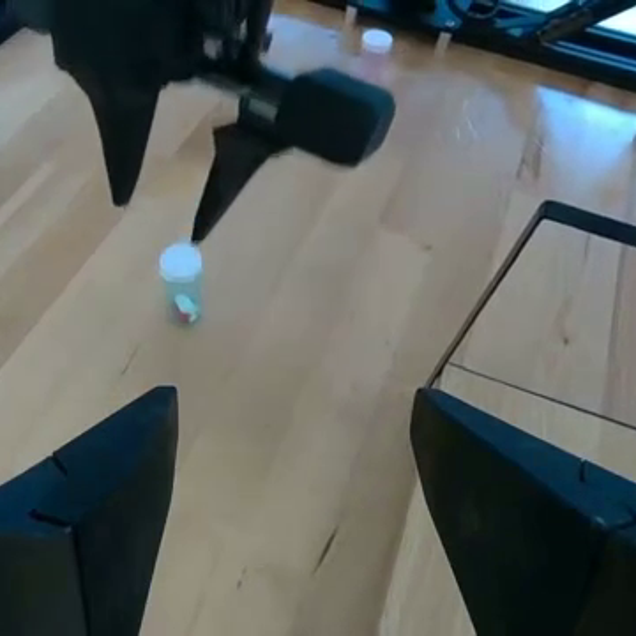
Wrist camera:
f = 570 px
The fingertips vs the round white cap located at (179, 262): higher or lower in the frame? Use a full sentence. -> In the frame, the fingertips appear lower than the round white cap located at (179, 262).
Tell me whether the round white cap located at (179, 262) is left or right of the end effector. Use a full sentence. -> Measured against the claw, the round white cap located at (179, 262) lies left.
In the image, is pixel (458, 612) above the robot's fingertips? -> No.
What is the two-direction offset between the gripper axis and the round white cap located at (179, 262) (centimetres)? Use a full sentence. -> The sideways and vertical offset from the gripper's axis to the round white cap located at (179, 262) is 5.1cm left and 3.2cm down.
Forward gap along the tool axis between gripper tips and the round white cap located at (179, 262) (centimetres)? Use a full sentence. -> The along-axis distance from the fingertips to the round white cap located at (179, 262) works out to 25.8cm.
